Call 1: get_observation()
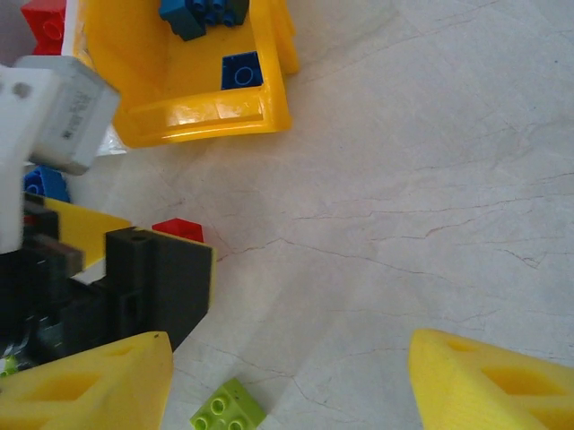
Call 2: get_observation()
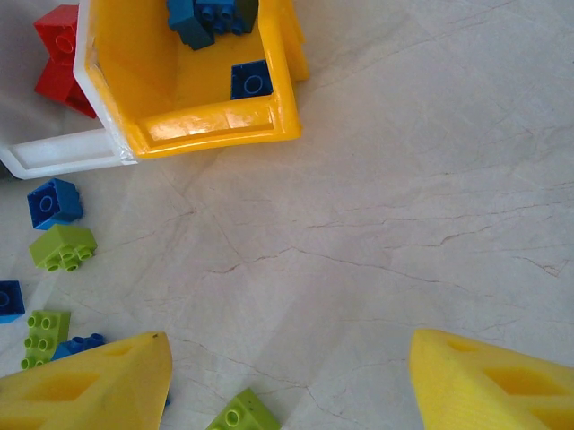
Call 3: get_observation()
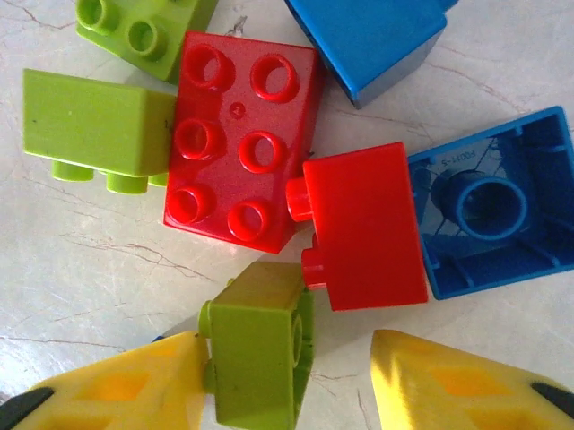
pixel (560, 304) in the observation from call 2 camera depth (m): 0.181
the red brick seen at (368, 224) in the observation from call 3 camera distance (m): 0.067
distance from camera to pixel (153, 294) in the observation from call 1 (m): 0.149
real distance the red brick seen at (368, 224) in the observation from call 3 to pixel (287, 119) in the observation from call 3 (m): 0.030
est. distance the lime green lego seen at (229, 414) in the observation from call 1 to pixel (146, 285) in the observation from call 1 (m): 0.109
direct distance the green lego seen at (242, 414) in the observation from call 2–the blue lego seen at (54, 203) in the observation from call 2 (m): 0.217
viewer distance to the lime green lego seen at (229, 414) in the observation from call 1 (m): 0.207
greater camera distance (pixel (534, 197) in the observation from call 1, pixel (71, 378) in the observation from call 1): pixel (534, 197) in the observation from call 1
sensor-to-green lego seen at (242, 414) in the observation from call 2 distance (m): 0.207
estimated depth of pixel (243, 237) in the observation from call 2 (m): 0.245
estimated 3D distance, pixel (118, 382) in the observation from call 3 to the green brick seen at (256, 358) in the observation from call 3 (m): 0.028
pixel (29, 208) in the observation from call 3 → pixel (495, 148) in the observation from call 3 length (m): 0.147
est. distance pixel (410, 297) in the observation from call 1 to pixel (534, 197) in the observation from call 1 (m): 0.089
